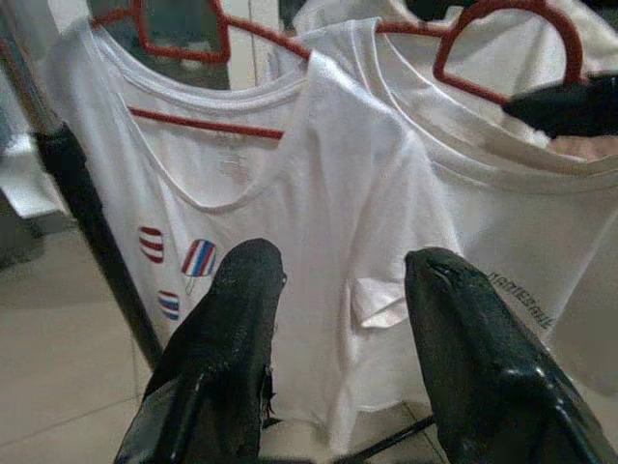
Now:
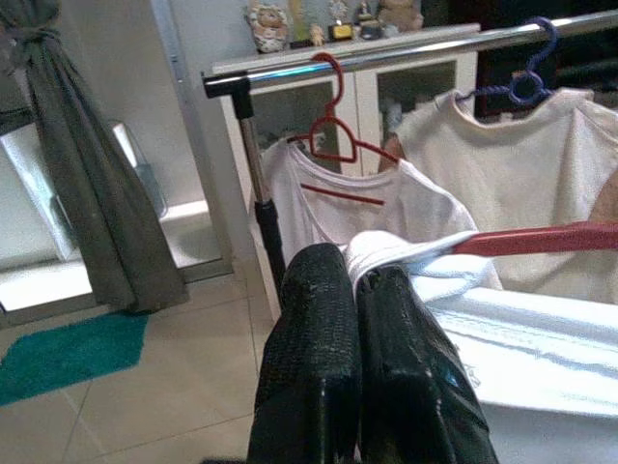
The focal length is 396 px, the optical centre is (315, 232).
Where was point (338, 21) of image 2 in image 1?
out of view
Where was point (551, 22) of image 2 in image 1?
out of view
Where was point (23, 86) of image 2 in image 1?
out of view
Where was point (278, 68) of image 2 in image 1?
out of view
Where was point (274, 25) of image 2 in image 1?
out of view
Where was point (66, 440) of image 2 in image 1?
out of view
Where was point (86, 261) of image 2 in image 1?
out of view
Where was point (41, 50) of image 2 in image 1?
out of view
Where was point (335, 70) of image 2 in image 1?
out of view
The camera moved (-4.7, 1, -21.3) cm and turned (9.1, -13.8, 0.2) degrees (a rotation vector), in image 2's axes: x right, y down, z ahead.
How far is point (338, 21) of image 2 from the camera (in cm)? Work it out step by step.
Match in image 1: out of view, so can't triangulate
Estimated depth ≈ 119.0 cm
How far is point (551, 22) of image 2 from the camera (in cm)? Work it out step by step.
Match in image 1: out of view, so can't triangulate
Estimated depth ≈ 50.6 cm
